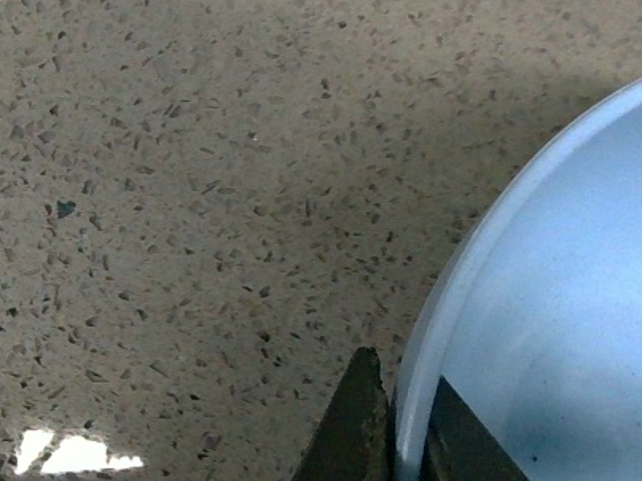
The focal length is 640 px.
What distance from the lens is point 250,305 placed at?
137 mm

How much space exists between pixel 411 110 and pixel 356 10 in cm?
2.8

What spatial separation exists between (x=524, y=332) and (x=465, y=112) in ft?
0.196

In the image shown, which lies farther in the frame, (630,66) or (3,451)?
(630,66)

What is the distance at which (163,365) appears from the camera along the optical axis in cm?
13.1

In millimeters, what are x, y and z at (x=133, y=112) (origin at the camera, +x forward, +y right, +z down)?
(139, -41, -28)

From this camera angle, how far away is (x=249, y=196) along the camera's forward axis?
0.463ft

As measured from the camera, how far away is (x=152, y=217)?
13.6 centimetres

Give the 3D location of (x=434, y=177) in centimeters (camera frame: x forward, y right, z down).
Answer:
(15.2, 2.7, -1.5)

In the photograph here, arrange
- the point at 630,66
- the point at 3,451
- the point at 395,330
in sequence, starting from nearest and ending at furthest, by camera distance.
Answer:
the point at 3,451
the point at 395,330
the point at 630,66

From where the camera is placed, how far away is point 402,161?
15.0cm

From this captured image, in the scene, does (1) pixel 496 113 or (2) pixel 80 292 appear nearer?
(2) pixel 80 292

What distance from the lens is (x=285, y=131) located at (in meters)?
0.146

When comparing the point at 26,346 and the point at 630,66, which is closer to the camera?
the point at 26,346

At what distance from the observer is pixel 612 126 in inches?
4.09

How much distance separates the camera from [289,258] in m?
0.140

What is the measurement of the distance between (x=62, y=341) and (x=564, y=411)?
0.335ft

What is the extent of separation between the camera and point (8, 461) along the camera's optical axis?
0.122 meters

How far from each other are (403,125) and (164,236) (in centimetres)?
6.1

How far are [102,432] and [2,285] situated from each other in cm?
3.6

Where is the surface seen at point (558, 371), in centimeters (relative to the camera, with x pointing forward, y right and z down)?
(12.6, 4.7, 2.6)

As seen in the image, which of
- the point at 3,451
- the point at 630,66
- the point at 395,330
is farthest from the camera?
the point at 630,66

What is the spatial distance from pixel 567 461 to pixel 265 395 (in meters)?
0.063
